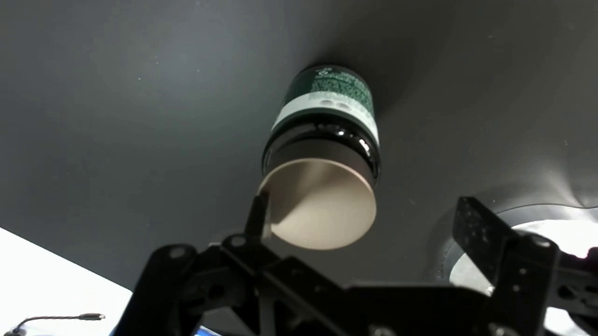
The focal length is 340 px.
distance camera to the point at [131, 194]: 31.9 cm.
depth to the point at [118, 180]: 30.9 cm.
line length the point at [39, 295] to the point at [452, 15]: 56.3 cm.
depth of the point at [309, 199]: 15.8 cm.
the point at [497, 99] camera range: 24.2 cm.
viewer distance to the point at [39, 295]: 45.2 cm.
